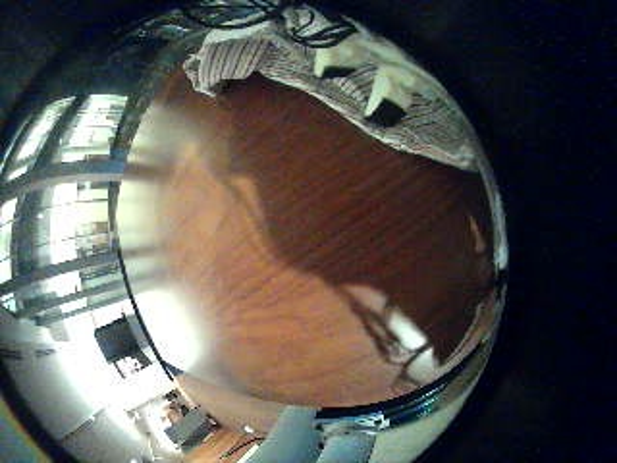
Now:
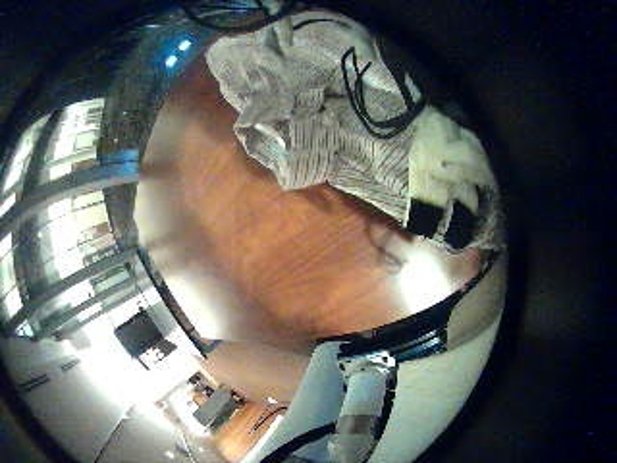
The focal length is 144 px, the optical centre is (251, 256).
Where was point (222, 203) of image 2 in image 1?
[168, 195]
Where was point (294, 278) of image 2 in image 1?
[242, 315]
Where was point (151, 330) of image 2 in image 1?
[129, 340]
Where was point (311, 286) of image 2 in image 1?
[269, 334]
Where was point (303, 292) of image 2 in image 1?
[257, 340]
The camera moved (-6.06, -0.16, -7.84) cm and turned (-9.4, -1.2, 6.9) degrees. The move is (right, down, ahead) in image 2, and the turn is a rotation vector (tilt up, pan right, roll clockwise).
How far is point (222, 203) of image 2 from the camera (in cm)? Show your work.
In image 1: (168, 195)
Lens distortion: too large to triangulate
Estimated depth ≈ 21.9 cm
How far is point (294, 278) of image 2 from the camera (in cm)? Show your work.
In image 1: (242, 315)
Lens distortion: small
With the camera's turn undone = (242, 315) rotated by (9.4, 1.2, -6.9) degrees = (251, 289)
Disparity in x = 251 - 294 = -43 px
Pixels from centre = 251 - 251 = 0 px
Depth = (focal length × move right - pixels from centre × move ahead) / disparity = (144 × (-6.06) - 0 × (-7.84)) / (-43) = (-872.64 - 0) / (-43) = -872.64 / (-43) = 20.3 cm
